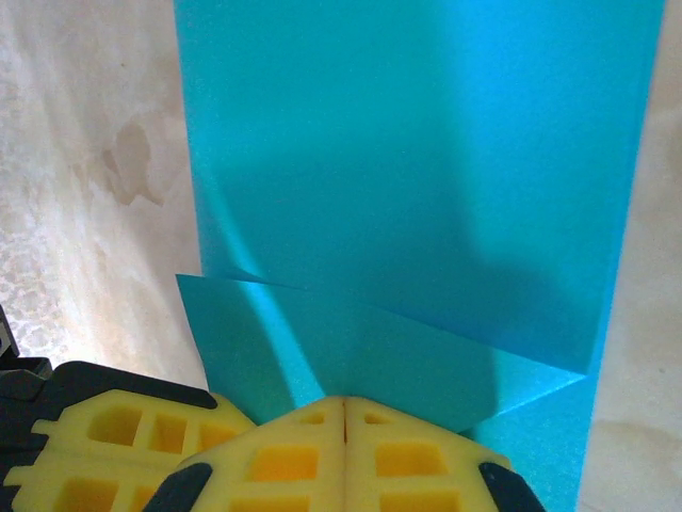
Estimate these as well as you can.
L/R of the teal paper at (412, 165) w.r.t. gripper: Right.
